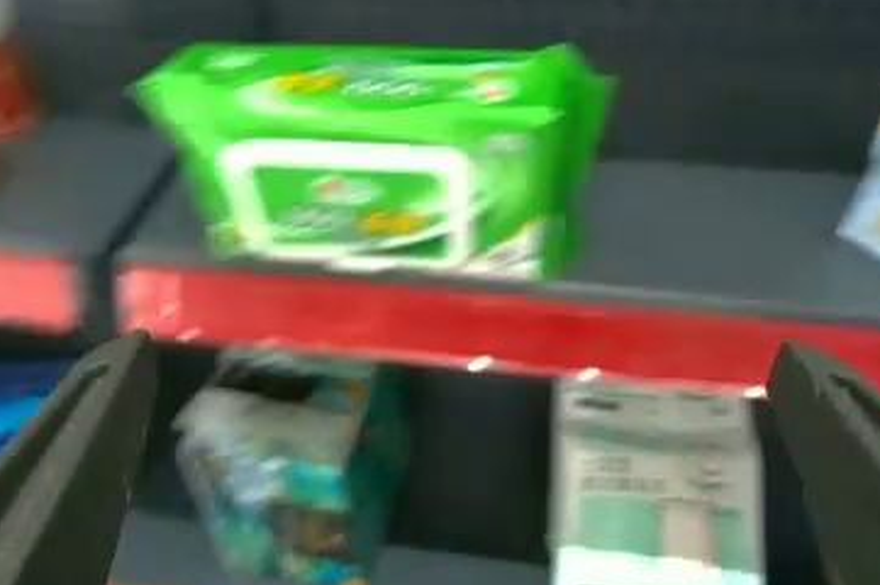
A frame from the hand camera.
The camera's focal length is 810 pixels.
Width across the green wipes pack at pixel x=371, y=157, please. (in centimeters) My estimate is 10.7 centimeters.
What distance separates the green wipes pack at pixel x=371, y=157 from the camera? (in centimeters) Somewhere near 35.8 centimeters.
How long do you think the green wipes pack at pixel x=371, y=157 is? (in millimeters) Around 193 millimeters, longest side.
